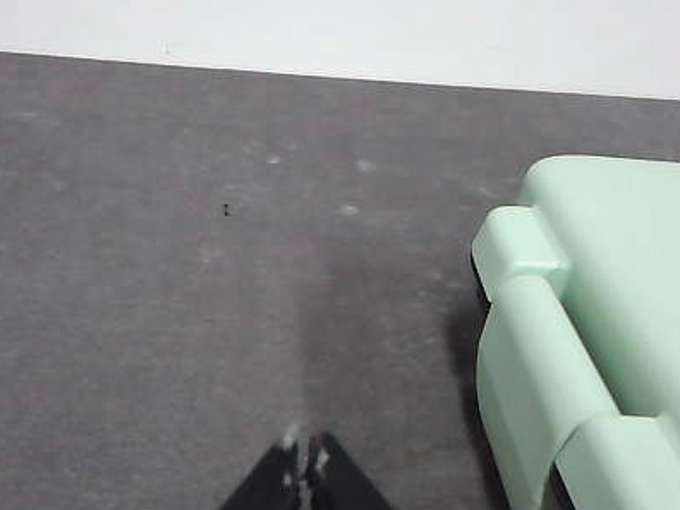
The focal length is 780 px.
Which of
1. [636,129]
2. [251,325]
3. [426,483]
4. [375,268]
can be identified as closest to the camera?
[426,483]

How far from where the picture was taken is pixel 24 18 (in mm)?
657

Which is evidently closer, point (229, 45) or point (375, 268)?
point (375, 268)

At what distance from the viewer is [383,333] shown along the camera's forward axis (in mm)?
368

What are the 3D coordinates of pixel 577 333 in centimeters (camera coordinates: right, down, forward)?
(8.0, 2.7, 26.5)

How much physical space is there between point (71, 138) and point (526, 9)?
1.325ft

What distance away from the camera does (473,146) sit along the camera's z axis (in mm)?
589

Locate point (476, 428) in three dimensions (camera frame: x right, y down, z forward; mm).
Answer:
(55, 71, 318)

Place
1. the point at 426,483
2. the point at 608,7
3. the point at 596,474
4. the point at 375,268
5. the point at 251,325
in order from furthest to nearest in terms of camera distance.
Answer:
1. the point at 608,7
2. the point at 375,268
3. the point at 251,325
4. the point at 426,483
5. the point at 596,474

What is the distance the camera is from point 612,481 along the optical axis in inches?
7.71

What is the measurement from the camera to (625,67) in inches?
28.62

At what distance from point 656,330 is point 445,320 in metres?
0.155

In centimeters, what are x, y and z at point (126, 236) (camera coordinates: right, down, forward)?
(-11.7, -1.0, 42.2)

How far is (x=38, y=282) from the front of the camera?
0.375m

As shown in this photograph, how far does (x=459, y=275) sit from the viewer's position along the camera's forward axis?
0.424m

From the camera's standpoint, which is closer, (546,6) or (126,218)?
(126,218)

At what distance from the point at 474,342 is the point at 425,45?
15.75 inches

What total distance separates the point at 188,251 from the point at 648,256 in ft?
0.772

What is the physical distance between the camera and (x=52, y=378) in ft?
1.038

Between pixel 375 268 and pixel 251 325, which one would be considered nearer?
pixel 251 325

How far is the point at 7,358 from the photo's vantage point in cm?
32.5

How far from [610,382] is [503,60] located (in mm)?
524

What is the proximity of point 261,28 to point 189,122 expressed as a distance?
147 mm
